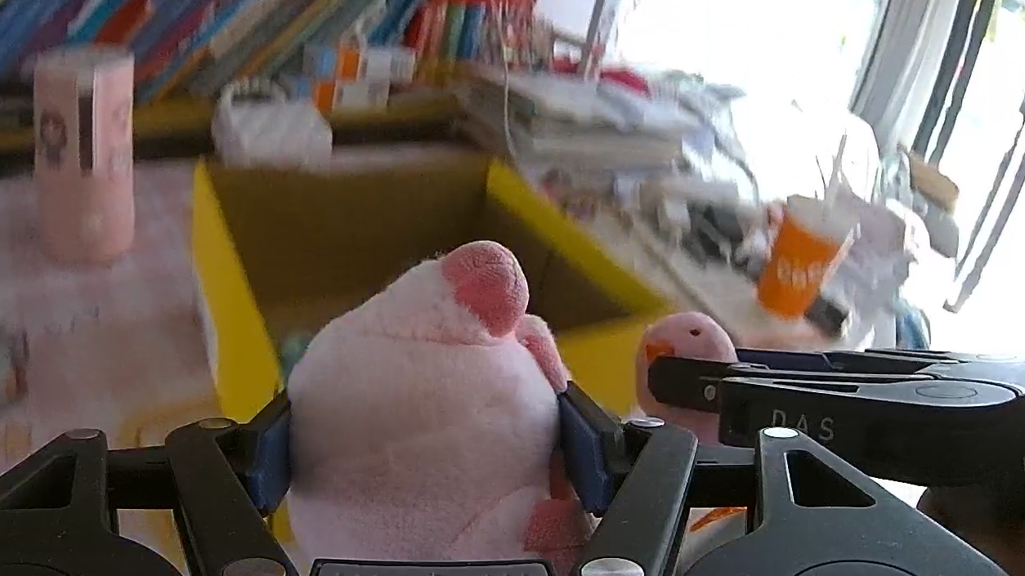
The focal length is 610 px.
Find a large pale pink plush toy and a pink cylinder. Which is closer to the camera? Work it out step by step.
Large pale pink plush toy: pixel (425, 404), depth ≈ 11.4 cm
Pink cylinder: pixel (82, 158), depth ≈ 39.5 cm
Comparison: 11.4 < 39.5
Closer: large pale pink plush toy
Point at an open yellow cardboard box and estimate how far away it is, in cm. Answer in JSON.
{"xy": [235, 289], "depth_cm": 28.6}
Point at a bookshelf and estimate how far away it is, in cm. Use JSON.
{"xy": [235, 11], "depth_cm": 68.4}
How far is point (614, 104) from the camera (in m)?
0.77
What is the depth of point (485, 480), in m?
0.11
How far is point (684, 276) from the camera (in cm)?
64.1
